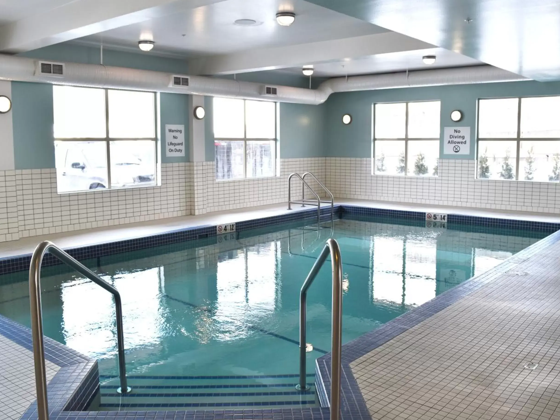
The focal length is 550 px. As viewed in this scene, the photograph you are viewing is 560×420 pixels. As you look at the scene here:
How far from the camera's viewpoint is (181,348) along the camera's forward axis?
4.01 meters

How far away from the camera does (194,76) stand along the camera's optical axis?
26.8 ft

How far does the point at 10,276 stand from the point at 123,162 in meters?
2.92

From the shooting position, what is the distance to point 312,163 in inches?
470

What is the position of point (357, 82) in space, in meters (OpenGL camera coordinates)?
(1.43, 2.38, -10.13)

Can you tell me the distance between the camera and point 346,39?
6827 millimetres

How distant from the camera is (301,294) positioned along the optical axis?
3.20 m

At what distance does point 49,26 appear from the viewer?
5476mm

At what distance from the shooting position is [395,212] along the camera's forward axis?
10033 mm

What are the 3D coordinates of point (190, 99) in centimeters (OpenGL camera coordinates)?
(-150, 185, -914)

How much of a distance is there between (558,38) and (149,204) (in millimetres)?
6141

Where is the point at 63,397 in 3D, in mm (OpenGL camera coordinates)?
(-1055, -915, -2689)

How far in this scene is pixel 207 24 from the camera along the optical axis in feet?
20.2

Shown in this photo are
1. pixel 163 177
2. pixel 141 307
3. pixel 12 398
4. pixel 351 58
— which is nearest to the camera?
pixel 12 398

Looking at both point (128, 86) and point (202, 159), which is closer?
point (128, 86)

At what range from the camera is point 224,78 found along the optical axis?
9.04 m

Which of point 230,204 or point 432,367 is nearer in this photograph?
point 432,367

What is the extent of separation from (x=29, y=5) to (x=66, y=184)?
9.58ft

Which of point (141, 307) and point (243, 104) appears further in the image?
point (243, 104)

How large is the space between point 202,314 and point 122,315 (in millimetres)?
945

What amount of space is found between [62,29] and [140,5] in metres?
1.34

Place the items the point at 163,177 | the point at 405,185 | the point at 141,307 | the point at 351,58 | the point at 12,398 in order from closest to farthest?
the point at 12,398, the point at 141,307, the point at 351,58, the point at 163,177, the point at 405,185

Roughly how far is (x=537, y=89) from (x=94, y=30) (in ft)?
24.9
